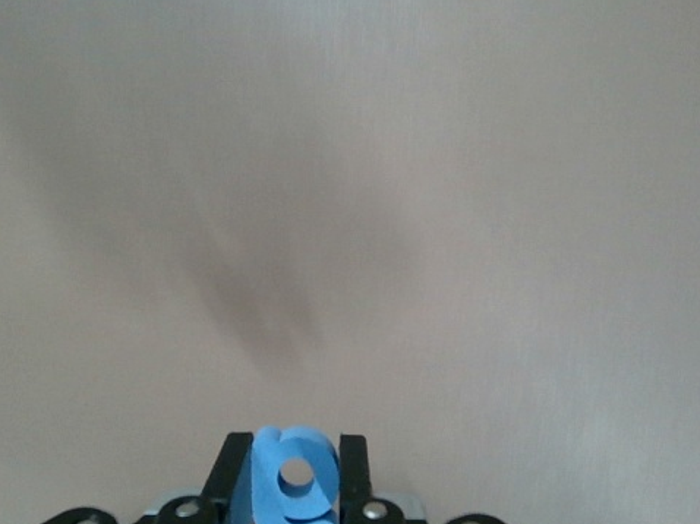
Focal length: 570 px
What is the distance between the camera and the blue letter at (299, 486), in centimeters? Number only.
15.2

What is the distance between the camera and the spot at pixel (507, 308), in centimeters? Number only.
21.8

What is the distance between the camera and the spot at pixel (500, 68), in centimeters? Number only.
20.9

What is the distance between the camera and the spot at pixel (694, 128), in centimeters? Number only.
20.5

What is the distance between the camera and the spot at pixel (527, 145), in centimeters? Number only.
21.1

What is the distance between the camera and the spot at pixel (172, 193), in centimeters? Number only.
22.4

